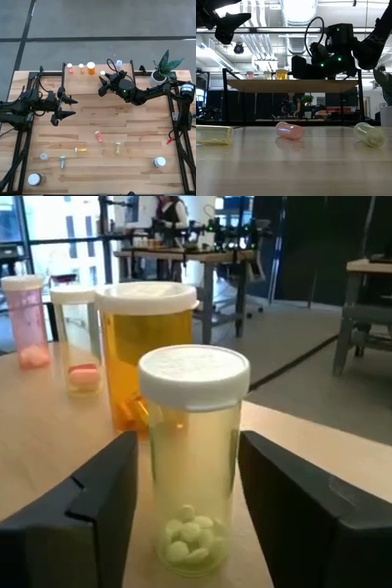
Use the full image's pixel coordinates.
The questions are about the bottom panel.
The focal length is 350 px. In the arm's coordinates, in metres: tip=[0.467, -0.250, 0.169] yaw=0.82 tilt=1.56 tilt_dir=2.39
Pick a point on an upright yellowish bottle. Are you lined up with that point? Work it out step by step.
Upright yellowish bottle: at (192, 457)
Going straight down, the gripper lands at: (197, 448)
Error right in the image ≈ -0.003 m
Error up in the image ≈ -0.015 m
Image right, in the arm's axes = (cos(yaw), sin(yaw)) = (cos(0.82), sin(0.82)) = (0.682, 0.731)
Image up, in the arm's axes = (-sin(yaw), cos(yaw)) = (-0.731, 0.682)
Move = error right × image right + error up × image up = -0.003 × (0.682, 0.731) + (-0.015) × (-0.731, 0.682) = (0.009, -0.012) m
New position = tip + move = (0.467, -0.250) + (0.009, -0.012) = (0.476, -0.262) m
Length of the move = √(0.009² + (-0.012)²) = 0.015 m
Lined up (within 0.02 m)? 0.015 < 0.02, so yes
